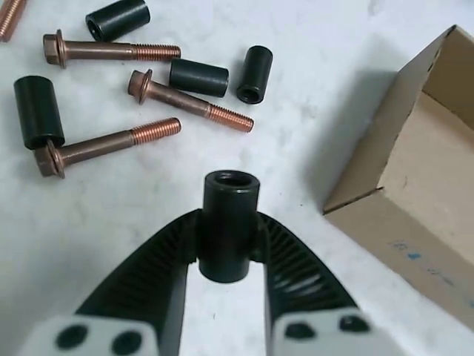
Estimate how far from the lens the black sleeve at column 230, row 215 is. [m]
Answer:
0.114
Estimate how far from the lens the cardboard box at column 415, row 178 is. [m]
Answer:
0.225
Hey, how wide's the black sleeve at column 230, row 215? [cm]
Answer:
2.2
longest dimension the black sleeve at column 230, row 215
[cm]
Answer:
4.2
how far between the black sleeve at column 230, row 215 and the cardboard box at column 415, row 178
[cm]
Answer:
16.3
